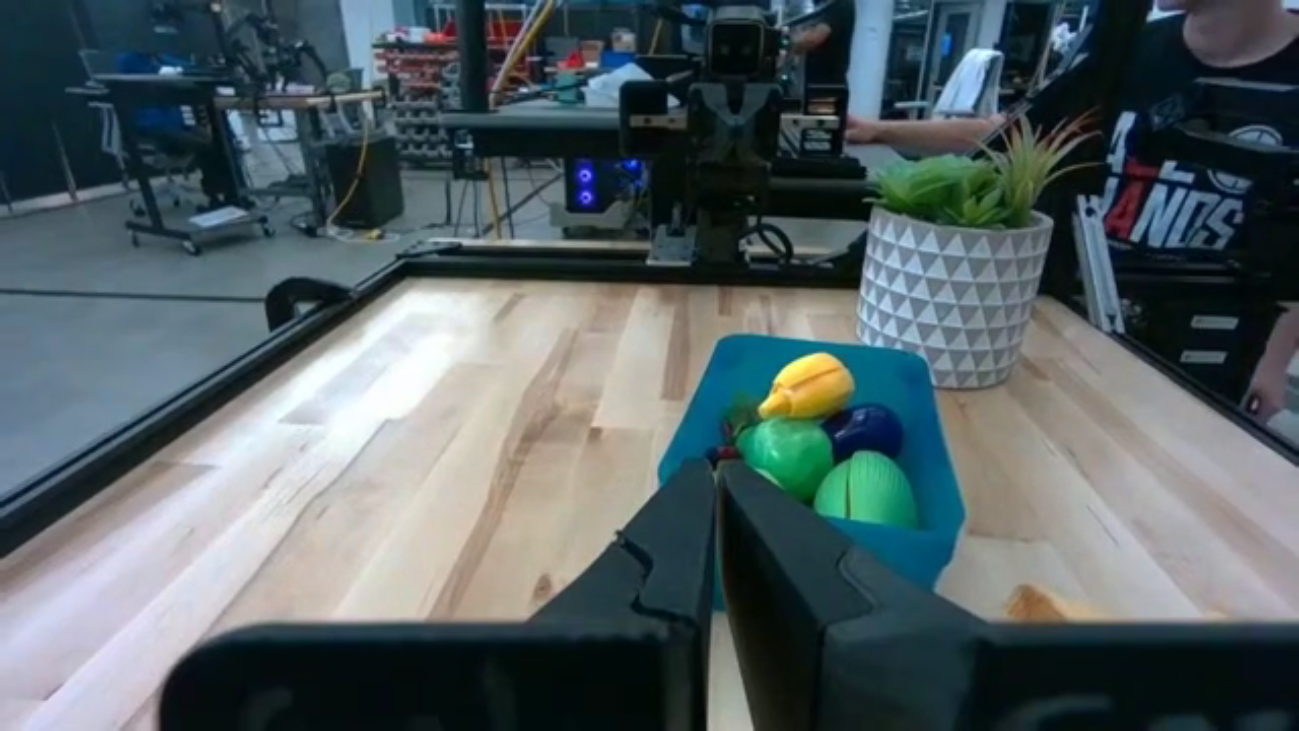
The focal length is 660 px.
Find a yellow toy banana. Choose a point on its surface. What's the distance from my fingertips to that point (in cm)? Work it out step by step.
Where the fingertips would meet: pixel (716, 486), depth ≈ 11.0 cm
Yellow toy banana: pixel (814, 384), depth ≈ 36.9 cm
Ahead = object depth - fingertip depth = 36.9 - 11.0 = 25.9 cm
Right of the fingertips ≈ 7.9 cm
Down from the fingertips ≈ -1.2 cm
Distance = sqrt(ahead^2 + right^2 + down^2) = sqrt(25.9^2 + 7.9^2 + (-1.2)^2) = 27.1 cm
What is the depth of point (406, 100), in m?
4.077
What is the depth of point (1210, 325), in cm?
70.5
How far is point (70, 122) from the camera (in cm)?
364.4
